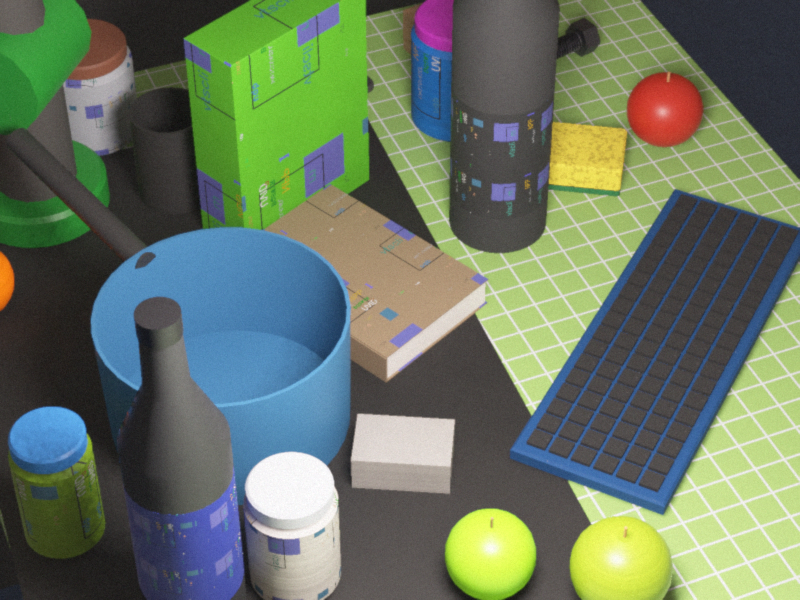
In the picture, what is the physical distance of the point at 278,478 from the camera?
134.1 centimetres

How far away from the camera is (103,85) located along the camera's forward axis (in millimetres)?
1714

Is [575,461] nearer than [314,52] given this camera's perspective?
Yes

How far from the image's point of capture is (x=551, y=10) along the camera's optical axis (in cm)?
152.6

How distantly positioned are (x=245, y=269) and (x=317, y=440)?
175mm

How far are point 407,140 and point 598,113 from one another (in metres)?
0.189

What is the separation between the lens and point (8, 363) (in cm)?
157.4

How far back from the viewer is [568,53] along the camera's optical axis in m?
1.872

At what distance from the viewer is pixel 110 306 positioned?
4.883 feet

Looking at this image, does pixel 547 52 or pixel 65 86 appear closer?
pixel 547 52

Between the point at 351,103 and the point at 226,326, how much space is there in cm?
23.4

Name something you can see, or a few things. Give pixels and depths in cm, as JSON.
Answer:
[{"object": "bottle", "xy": [178, 472], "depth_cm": 123.3}, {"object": "pot", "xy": [231, 324], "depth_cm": 159.1}]

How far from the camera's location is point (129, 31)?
205.3cm

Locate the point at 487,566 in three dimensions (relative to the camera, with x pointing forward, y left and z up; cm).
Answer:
(135.2, -6.3, -19.1)

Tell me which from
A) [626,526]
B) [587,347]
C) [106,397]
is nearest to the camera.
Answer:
[626,526]

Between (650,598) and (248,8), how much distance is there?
0.598m

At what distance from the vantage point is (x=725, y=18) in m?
3.525

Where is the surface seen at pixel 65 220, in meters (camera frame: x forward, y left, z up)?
(1.664, 0.296, 0.070)
